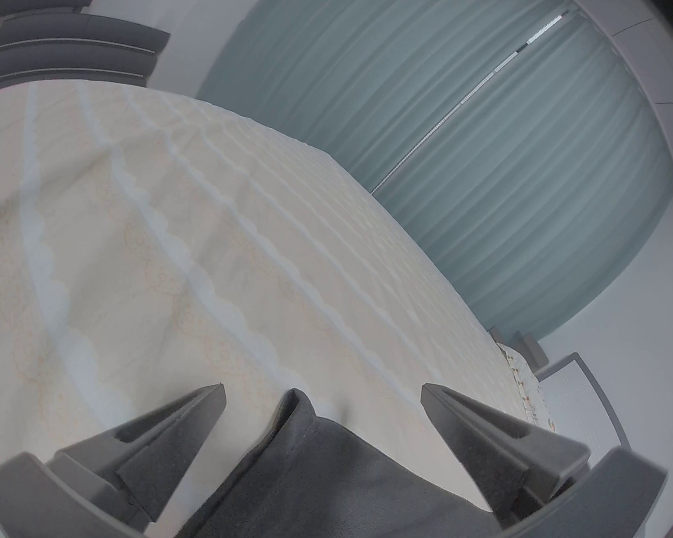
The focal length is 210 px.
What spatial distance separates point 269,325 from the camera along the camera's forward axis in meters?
0.132

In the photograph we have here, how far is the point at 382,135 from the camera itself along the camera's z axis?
1147mm

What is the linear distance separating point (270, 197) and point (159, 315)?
0.207 metres

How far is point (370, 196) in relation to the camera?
995 millimetres

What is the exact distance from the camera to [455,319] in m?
0.563

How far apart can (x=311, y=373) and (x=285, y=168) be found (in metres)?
0.377

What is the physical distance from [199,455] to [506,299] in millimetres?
1716

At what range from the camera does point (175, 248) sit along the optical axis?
11.7 centimetres

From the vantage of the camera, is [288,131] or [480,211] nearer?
[480,211]

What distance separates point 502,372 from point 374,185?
45.80 inches

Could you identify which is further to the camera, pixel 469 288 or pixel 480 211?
pixel 469 288

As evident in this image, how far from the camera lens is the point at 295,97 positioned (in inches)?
47.28

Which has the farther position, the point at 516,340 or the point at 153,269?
the point at 516,340

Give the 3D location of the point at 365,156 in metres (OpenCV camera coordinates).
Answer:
(0.179, -0.676, 1.211)

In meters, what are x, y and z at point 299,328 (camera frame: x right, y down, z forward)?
(-0.026, 0.043, 0.149)

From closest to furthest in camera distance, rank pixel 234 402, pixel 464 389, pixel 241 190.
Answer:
pixel 234 402
pixel 241 190
pixel 464 389

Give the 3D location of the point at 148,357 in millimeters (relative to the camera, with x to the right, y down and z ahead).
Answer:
(-84, 39, 70)

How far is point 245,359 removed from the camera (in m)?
0.106

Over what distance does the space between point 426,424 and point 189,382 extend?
0.209m

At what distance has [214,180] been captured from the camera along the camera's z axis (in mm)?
198

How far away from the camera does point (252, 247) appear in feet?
0.562

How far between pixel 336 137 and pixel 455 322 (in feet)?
3.990

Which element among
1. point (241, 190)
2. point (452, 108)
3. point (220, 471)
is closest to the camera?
point (220, 471)
